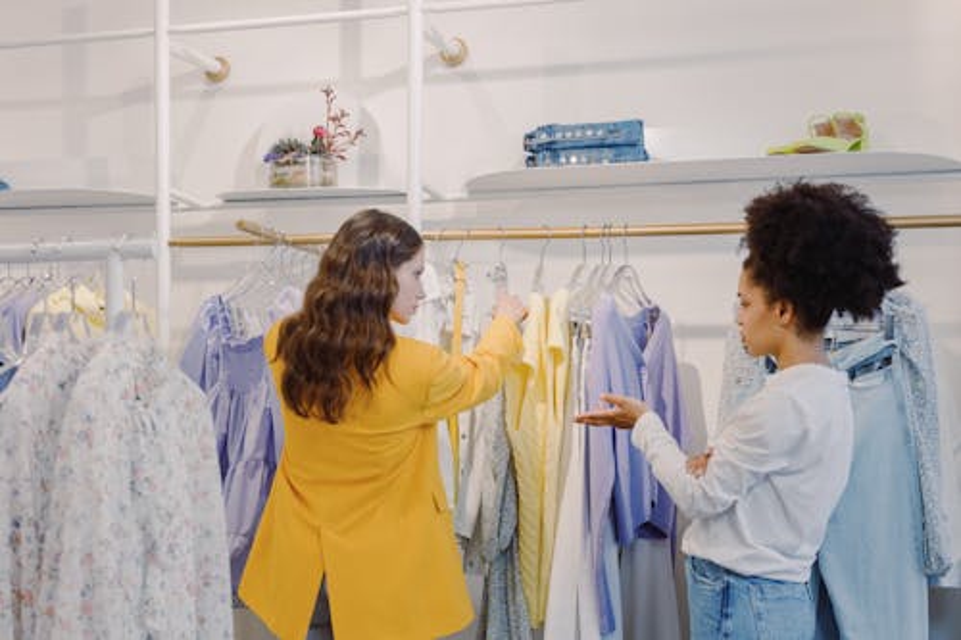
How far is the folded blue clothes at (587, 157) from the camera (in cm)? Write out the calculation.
Endpoints: (525, 160), (648, 153)
Real span ~ 33.9 cm
Apparent span = sqrt((648 - 525)**2 + (160 - 153)**2) = 123 px
Focal length ~ 980 px
Depth = focal length * real span / apparent span = 980 * 33.9 / 123 = 270.1 cm
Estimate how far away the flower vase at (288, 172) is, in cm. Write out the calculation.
Endpoints: (268, 172), (308, 172)
Real span ~ 12.4 cm
Apparent span = 308 - 268 = 40 px
Depth = focal length * real span / apparent span = 980 * 12.4 / 40 = 303.8 cm
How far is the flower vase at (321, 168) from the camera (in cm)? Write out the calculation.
Endpoints: (320, 155), (320, 187)
Real span ~ 9.6 cm
Apparent span = 187 - 155 = 32 px
Depth = focal length * real span / apparent span = 980 * 9.6 / 32 = 294.0 cm
